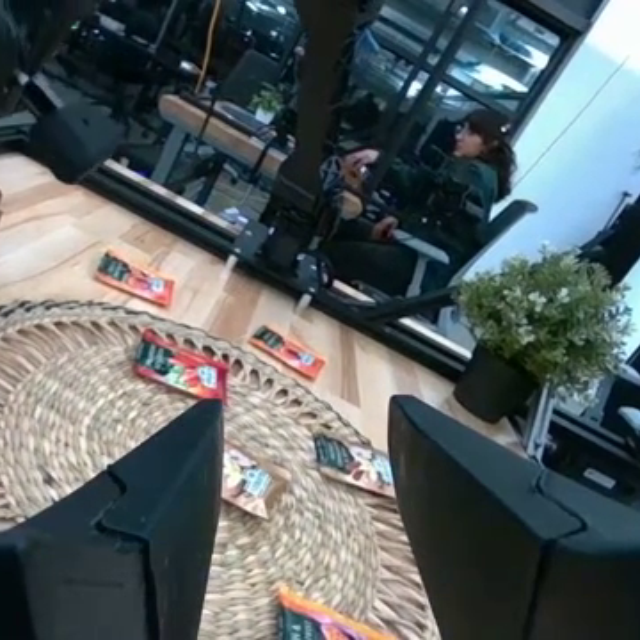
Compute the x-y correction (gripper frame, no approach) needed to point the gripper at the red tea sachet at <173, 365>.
The gripper should go 77 millimeters left and 126 millimeters down.
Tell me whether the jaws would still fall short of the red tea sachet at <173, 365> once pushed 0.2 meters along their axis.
yes
